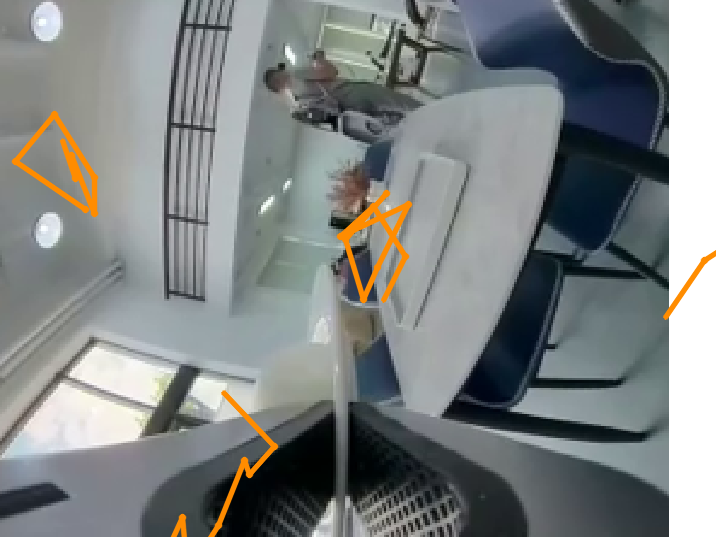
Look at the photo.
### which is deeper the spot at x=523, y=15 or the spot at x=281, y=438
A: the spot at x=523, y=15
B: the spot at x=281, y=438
A

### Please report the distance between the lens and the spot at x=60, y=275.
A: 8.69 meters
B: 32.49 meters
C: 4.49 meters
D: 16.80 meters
C

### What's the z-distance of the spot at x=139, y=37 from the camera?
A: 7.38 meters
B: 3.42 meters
B

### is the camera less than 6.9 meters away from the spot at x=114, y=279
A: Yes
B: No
A

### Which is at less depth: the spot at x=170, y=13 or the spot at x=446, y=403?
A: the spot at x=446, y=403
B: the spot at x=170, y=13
A

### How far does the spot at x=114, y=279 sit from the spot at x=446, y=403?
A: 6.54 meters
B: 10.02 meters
A

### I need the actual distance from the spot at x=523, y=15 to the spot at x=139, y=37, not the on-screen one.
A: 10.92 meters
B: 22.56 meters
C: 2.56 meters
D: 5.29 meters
D

